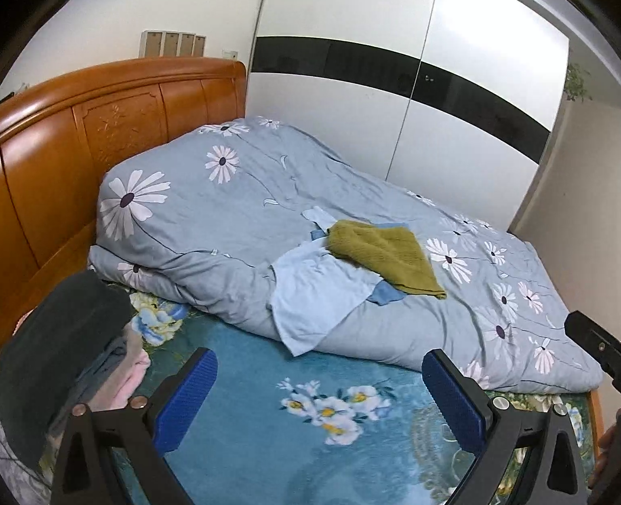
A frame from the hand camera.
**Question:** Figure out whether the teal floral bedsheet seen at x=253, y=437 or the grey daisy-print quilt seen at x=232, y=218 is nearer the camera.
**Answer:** The teal floral bedsheet

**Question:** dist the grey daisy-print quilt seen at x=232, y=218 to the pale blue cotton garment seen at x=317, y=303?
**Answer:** Around 0.327 m

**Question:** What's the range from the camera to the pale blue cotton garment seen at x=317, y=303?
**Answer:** Around 0.524 m

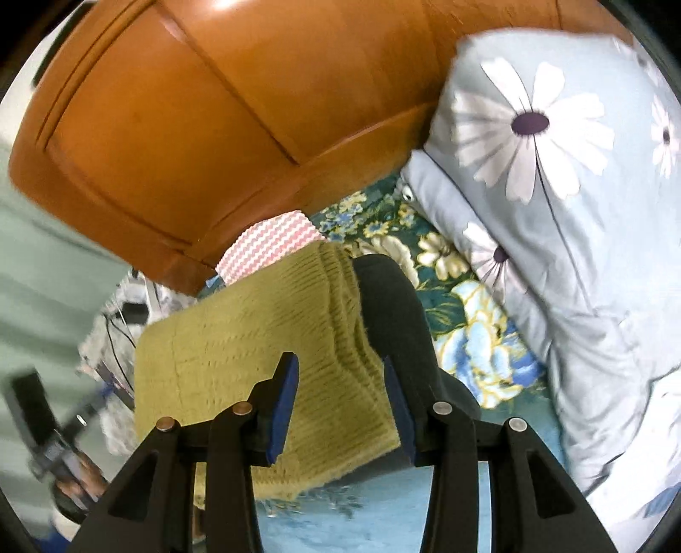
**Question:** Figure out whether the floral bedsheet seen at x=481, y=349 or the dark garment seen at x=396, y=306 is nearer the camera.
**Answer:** The dark garment

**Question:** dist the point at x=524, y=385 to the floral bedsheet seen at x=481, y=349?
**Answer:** Around 0.091 m

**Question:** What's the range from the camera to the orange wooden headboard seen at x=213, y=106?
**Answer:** Around 0.240 m

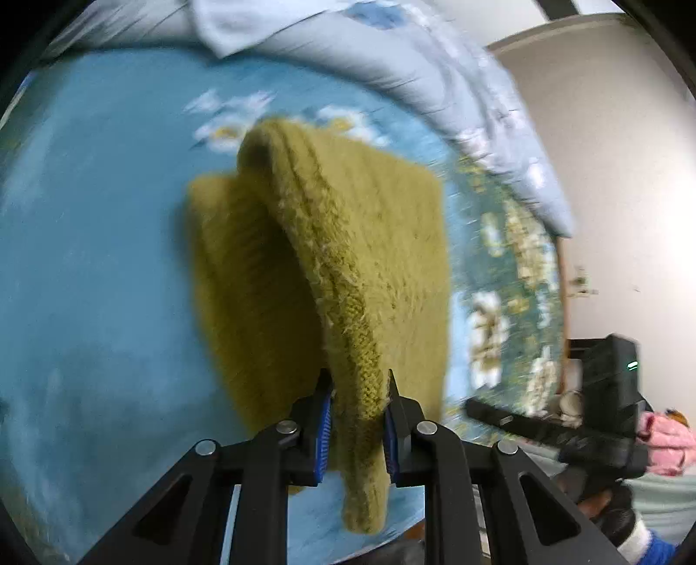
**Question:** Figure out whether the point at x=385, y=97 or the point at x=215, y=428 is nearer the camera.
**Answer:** The point at x=215, y=428

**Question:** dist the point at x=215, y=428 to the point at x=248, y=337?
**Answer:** Around 0.092 m

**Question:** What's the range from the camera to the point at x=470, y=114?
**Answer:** Around 0.355 m

